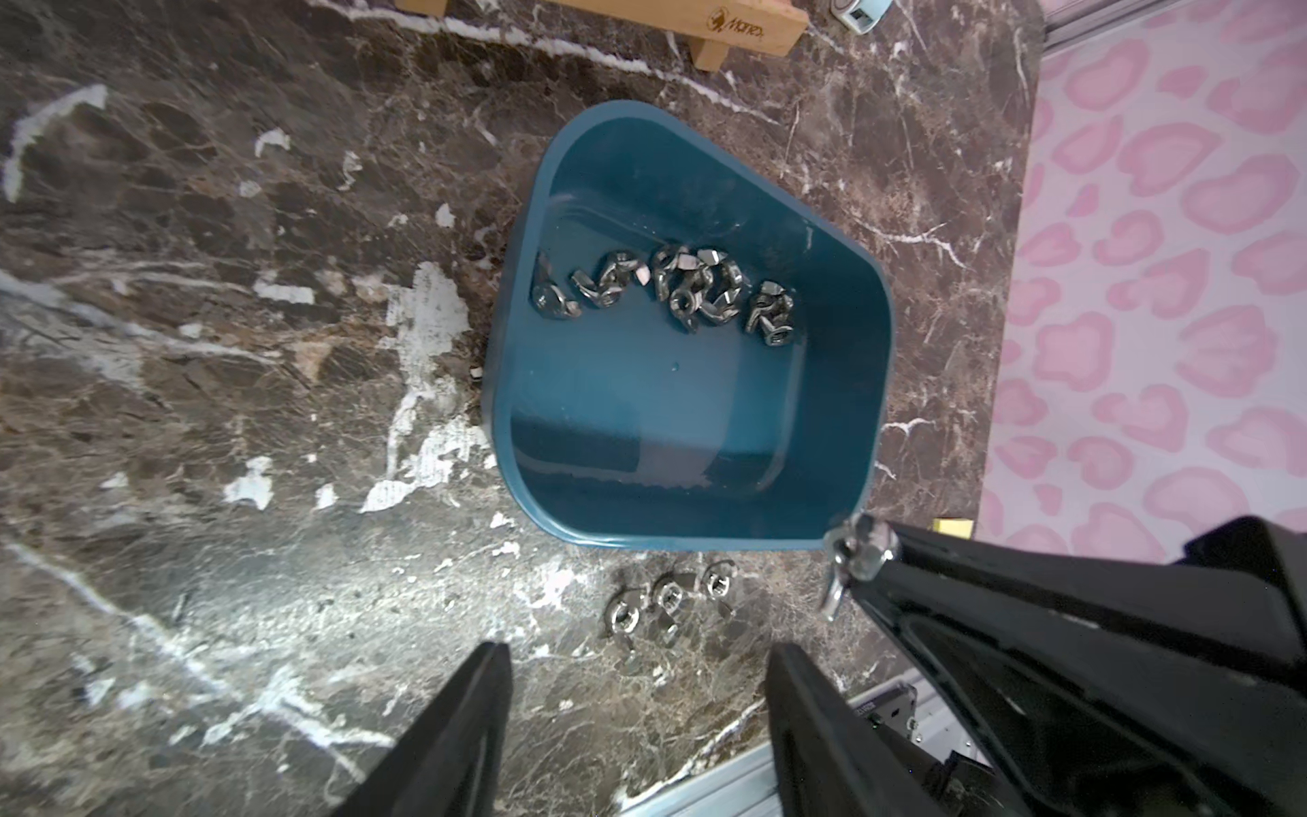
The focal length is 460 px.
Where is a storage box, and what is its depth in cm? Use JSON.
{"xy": [636, 431], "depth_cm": 26.1}
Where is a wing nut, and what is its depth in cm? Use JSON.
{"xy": [855, 557], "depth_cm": 12.0}
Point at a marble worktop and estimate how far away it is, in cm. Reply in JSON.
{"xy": [212, 367], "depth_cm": 16.4}
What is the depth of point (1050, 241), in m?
0.59
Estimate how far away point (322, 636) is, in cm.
19.0
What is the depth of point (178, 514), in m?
0.16
